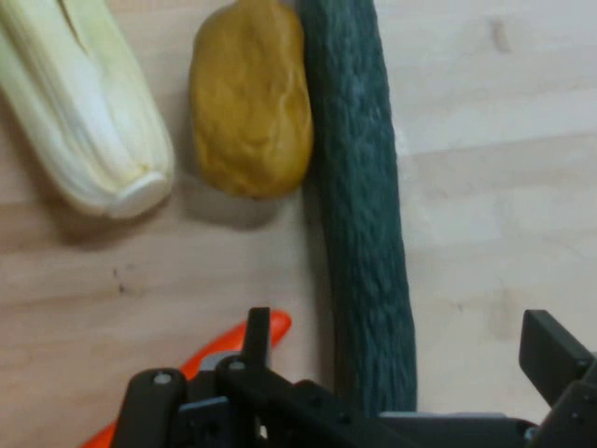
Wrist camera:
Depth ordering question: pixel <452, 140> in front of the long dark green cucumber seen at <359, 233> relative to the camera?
Nope

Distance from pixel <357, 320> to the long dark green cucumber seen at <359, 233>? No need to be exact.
4 centimeters

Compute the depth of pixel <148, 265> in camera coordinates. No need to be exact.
27 centimeters

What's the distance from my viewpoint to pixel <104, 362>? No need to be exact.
26 centimeters

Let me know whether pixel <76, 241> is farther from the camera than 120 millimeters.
Yep

